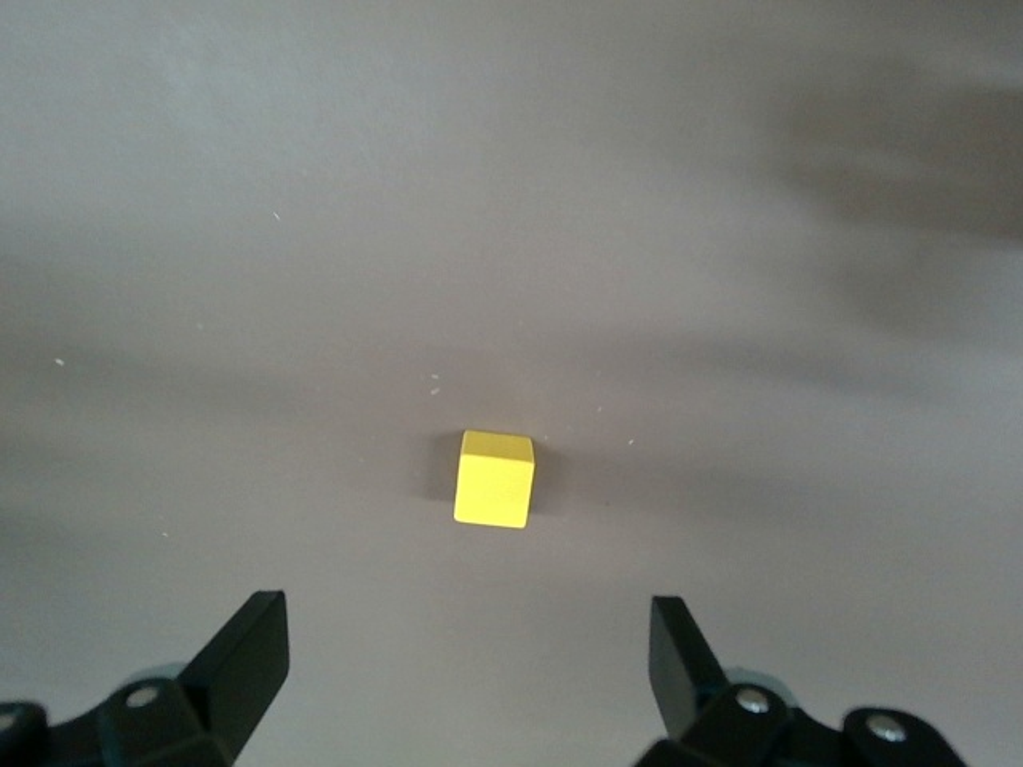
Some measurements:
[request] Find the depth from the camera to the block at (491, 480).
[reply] 412 mm
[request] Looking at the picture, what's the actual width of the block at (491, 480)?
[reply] 50 mm
